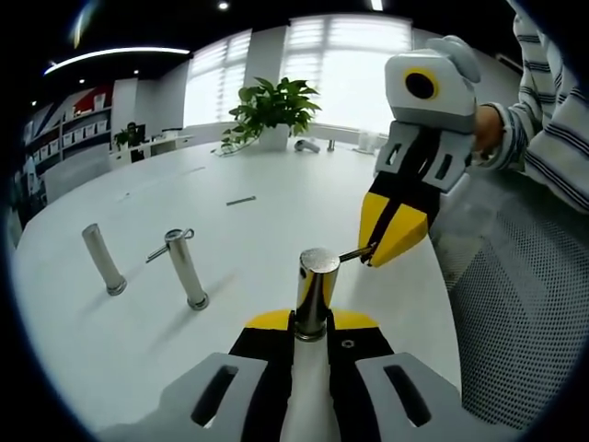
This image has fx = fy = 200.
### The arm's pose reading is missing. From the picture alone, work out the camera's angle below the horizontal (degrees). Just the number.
28

